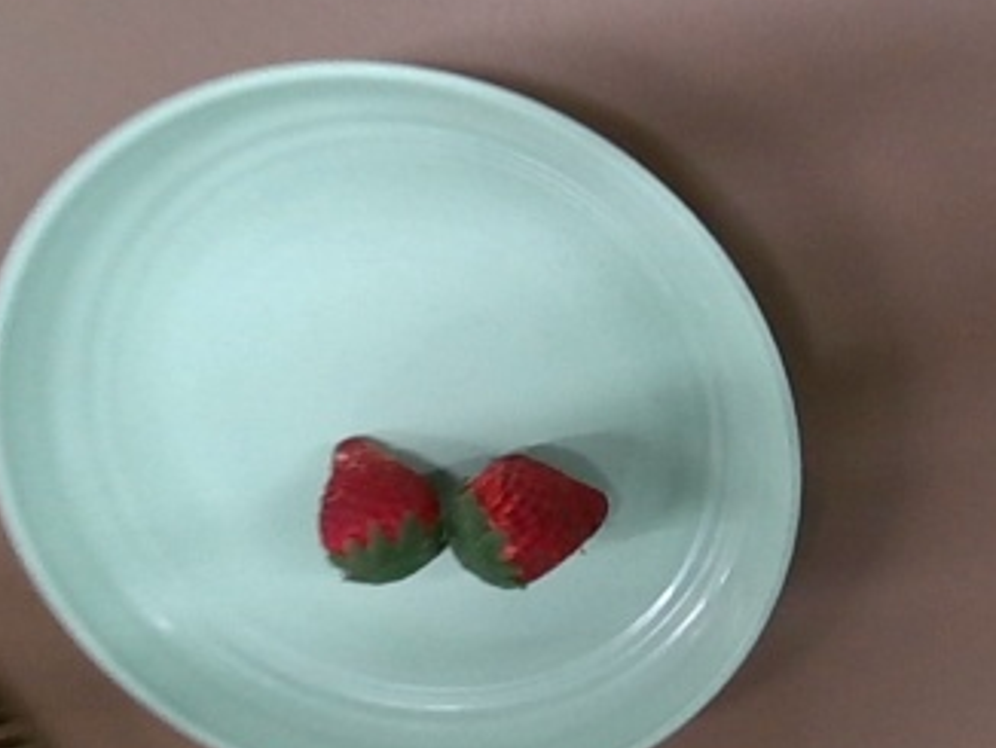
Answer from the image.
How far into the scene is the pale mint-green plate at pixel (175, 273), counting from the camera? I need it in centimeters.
28.9 centimeters

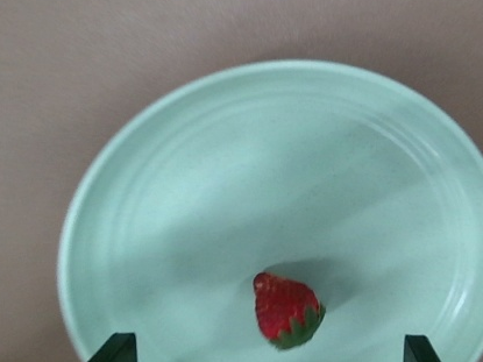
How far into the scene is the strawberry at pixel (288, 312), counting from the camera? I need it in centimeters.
20.0 centimeters

